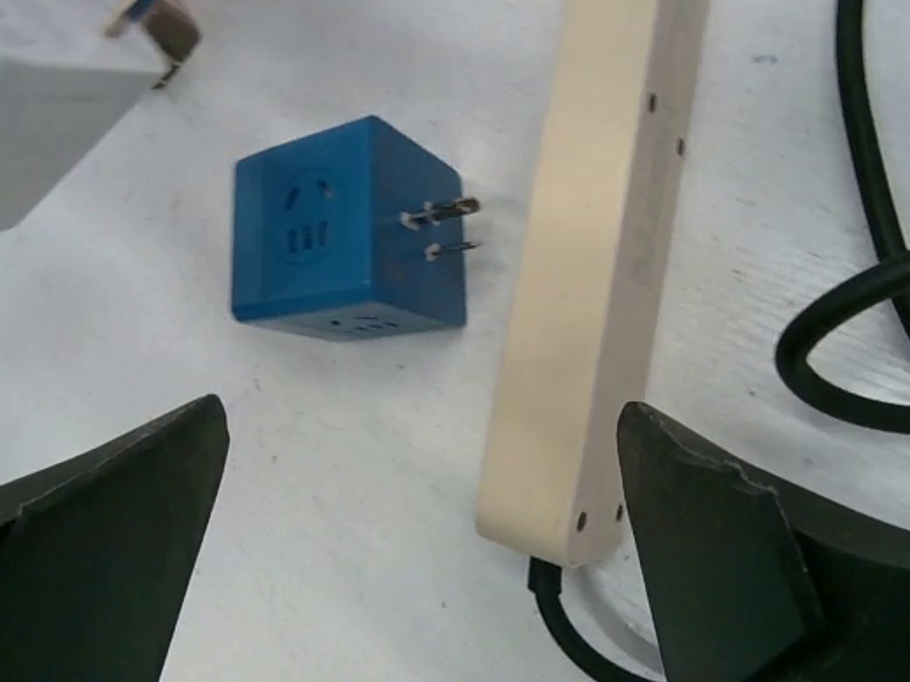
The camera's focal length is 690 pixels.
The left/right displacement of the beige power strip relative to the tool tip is 4.3 cm to the right.
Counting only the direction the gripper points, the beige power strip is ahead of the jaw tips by 5.3 cm.
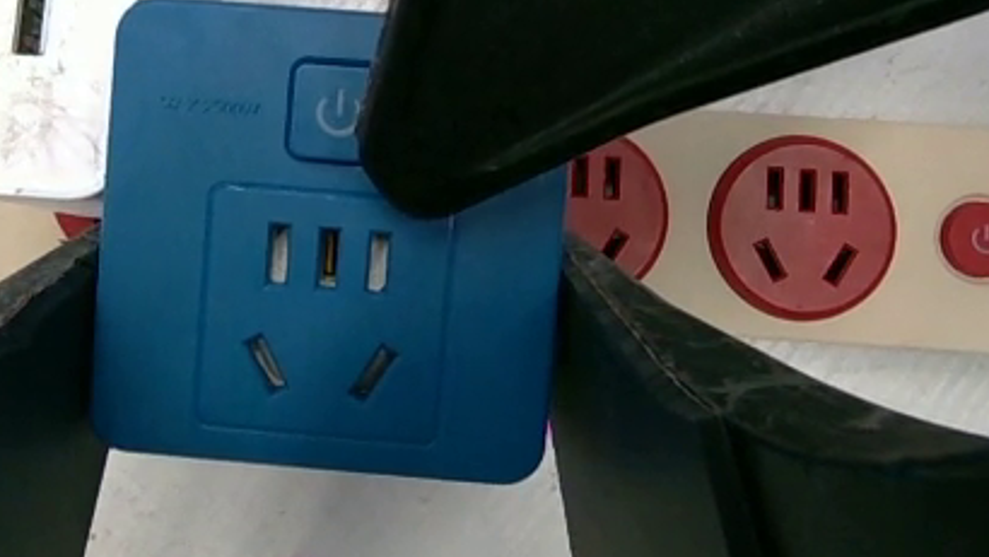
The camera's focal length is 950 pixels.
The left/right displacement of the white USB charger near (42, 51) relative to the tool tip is 4.3 cm to the left.
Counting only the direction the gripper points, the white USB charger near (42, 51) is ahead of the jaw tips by 1.8 cm.
